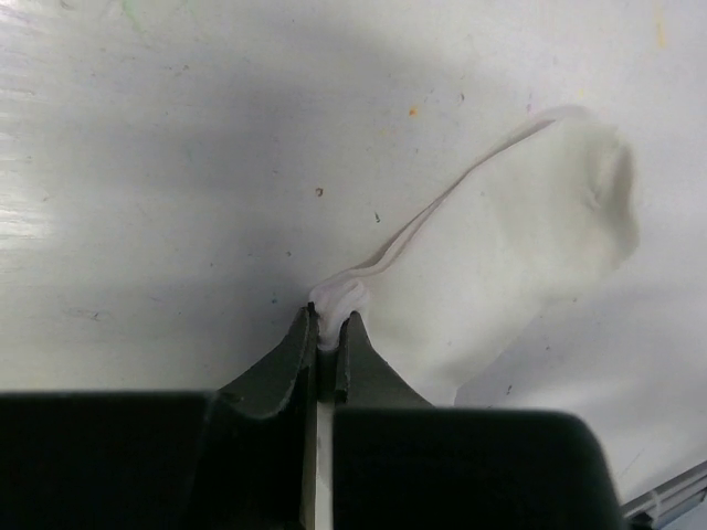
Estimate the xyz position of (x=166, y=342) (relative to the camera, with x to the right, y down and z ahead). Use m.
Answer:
(-0.059, 0.024, 0.136)

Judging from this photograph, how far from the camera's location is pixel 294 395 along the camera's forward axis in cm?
7.9

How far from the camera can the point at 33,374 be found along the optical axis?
12.0 centimetres

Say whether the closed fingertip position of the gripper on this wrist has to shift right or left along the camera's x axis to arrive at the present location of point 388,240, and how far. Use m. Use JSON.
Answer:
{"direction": "right", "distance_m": 0.020}

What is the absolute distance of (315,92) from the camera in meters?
0.131

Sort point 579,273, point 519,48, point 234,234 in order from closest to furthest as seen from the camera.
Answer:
point 234,234, point 519,48, point 579,273

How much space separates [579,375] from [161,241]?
0.887 ft

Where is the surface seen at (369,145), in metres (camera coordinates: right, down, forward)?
(0.006, -0.041, 0.146)

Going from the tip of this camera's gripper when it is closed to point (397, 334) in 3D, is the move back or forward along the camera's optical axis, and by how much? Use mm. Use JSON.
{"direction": "forward", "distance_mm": 32}

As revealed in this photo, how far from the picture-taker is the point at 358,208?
0.153 meters

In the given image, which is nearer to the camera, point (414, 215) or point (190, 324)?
point (190, 324)

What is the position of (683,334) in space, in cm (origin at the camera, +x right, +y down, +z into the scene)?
(26.7, 5.3, 34.4)

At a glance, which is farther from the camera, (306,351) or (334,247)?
(334,247)

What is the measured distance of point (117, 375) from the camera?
13.2 cm

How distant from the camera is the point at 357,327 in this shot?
12.2 cm

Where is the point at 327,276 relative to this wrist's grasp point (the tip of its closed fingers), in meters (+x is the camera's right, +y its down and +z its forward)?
(-0.003, -0.014, 0.008)

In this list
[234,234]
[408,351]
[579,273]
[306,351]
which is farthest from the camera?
[579,273]

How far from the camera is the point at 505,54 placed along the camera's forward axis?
16.0cm

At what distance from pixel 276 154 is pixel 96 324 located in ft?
0.238

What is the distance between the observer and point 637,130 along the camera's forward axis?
0.216 m

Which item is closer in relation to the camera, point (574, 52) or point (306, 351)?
point (306, 351)

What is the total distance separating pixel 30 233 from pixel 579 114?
209mm

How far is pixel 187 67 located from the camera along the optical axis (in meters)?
0.112

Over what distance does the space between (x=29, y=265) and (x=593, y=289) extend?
0.265 m

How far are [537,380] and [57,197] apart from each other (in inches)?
9.97

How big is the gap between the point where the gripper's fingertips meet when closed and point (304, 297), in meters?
0.015

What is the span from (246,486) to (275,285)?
106 millimetres
